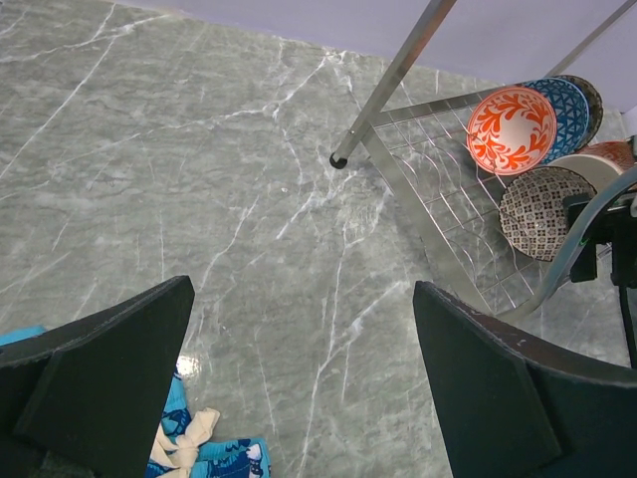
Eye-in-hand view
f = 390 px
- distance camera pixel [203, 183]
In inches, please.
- ~17.3in
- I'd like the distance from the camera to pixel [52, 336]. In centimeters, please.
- ~8.8cm
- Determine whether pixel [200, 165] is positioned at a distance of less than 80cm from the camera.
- yes
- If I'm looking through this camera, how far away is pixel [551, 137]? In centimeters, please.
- ~48.8cm
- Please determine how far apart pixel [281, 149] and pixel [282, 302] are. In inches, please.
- ~7.8in
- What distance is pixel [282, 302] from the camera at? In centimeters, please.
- ~41.1cm
